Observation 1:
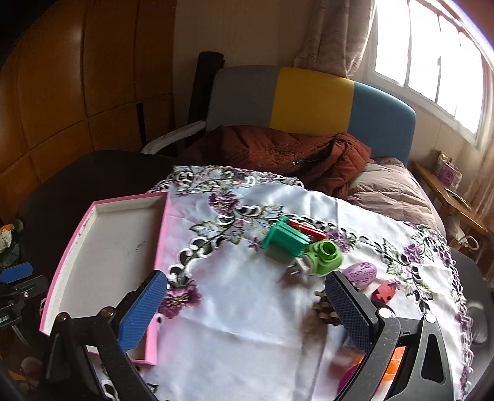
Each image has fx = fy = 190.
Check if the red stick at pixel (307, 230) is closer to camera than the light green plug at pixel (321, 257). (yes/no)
no
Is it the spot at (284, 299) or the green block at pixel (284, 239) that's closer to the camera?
The spot at (284, 299), I think.
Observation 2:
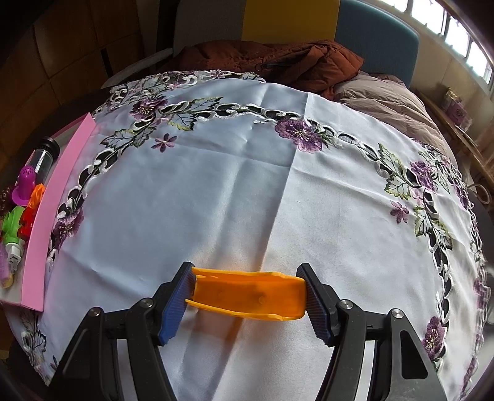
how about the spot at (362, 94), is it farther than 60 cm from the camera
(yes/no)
no
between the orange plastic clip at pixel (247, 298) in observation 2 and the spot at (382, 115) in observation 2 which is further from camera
The more distant is the spot at (382, 115) in observation 2.
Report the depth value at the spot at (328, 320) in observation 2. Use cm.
Looks like 6.7 cm.
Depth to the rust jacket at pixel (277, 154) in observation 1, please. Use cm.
Close to 67.5 cm.
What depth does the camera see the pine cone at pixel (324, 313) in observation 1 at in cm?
20.5 cm or so.
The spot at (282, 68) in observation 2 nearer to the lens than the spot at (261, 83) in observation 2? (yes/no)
no
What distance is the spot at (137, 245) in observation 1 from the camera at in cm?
About 27.6 cm.
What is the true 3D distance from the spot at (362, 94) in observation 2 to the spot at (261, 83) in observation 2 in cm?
Looks like 29.9 cm.
